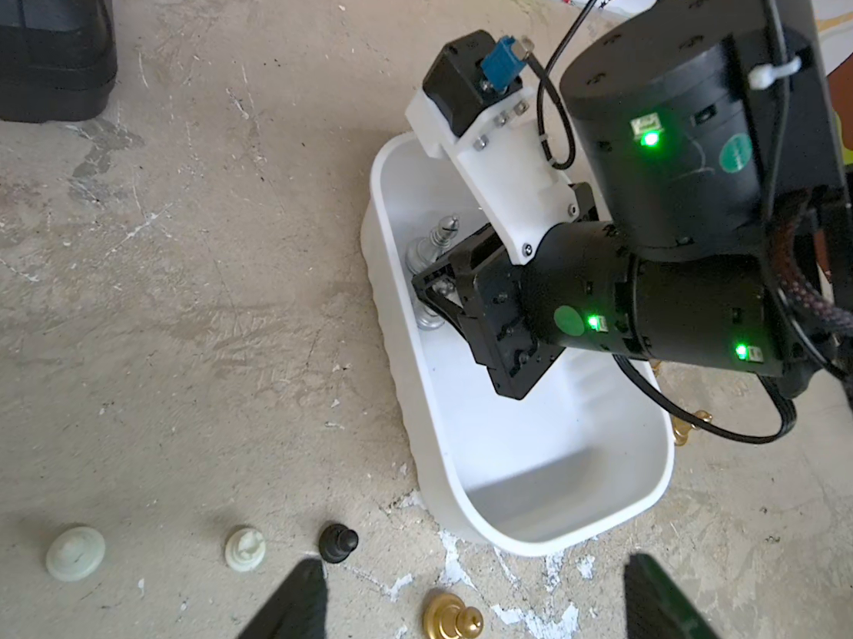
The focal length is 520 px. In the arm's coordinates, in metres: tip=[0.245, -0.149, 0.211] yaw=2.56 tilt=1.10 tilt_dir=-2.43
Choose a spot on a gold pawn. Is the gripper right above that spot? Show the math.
Gold pawn: at (449, 620)
Where the gripper would land: (283, 620)
Gap right in the picture ≈ 0.081 m
Gap up in the picture ≈ 0.001 m
Picture right, in the arm's axes = (cos(yaw), sin(yaw)) = (cos(2.56), sin(2.56)) = (-0.836, 0.549)
Picture up, in the arm's axes = (-sin(yaw), cos(yaw)) = (-0.549, -0.836)
Move = gap right * picture right + gap up * picture up = 0.081 * (-0.836, 0.549) + 0.001 * (-0.549, -0.836) = (-0.068, 0.044) m
Target = tip + move = (0.245, -0.149) + (-0.068, 0.044) = (0.177, -0.105) m
Distance to move = sqrt((-0.068)^2 + 0.044^2) = 0.081 m
Lined up (within 0.02 m)? 0.081 >= 0.02, so no
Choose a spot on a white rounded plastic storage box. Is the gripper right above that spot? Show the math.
White rounded plastic storage box: at (542, 469)
Where the gripper would land: (283, 620)
Gap right in the picture ≈ 0.150 m
Gap up in the picture ≈ 0.082 m
Picture right, in the arm's axes = (cos(yaw), sin(yaw)) = (cos(2.56), sin(2.56)) = (-0.836, 0.549)
Picture up, in the arm's axes = (-sin(yaw), cos(yaw)) = (-0.549, -0.836)
Move = gap right * picture right + gap up * picture up = 0.150 * (-0.836, 0.549) + 0.082 * (-0.549, -0.836) = (-0.170, 0.014) m
Target = tip + move = (0.245, -0.149) + (-0.170, 0.014) = (0.075, -0.135) m
Distance to move = sqrt((-0.170)^2 + 0.014^2) = 0.171 m
Lined up (within 0.02 m)? 0.171 >= 0.02, so no
